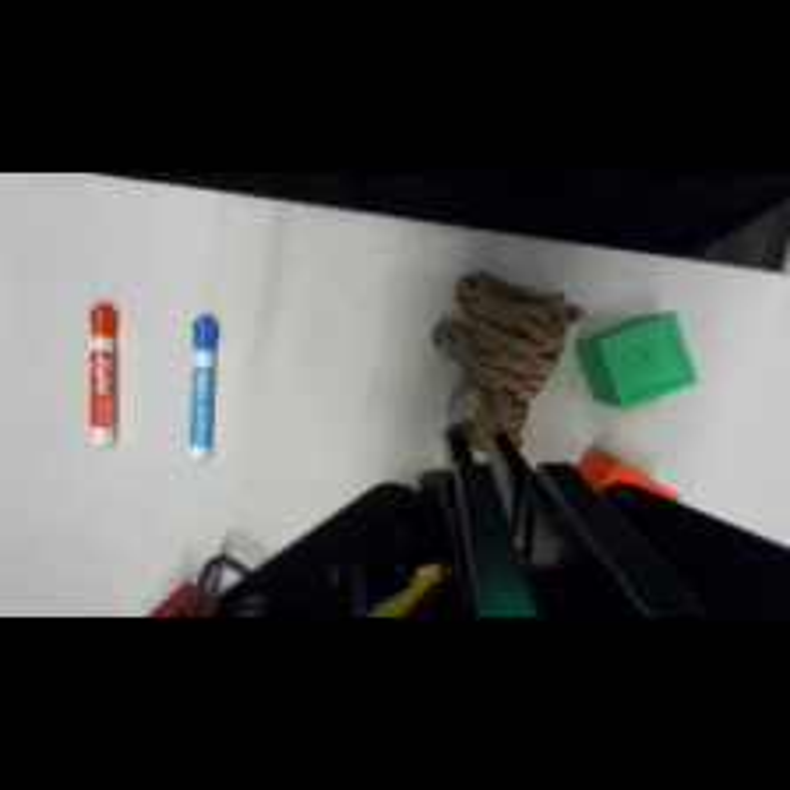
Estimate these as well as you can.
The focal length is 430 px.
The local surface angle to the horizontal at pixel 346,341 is 0 degrees.
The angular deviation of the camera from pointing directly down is 6 degrees.
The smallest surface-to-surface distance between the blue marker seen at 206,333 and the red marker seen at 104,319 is 3 inches.
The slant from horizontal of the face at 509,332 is 25 degrees.
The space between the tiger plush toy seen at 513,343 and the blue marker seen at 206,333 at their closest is 7 inches.
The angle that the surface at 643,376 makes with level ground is 3 degrees.
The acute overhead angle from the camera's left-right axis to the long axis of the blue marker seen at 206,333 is 85 degrees.
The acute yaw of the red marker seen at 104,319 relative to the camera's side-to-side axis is 87 degrees.
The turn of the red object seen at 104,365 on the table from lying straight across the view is 86 degrees.
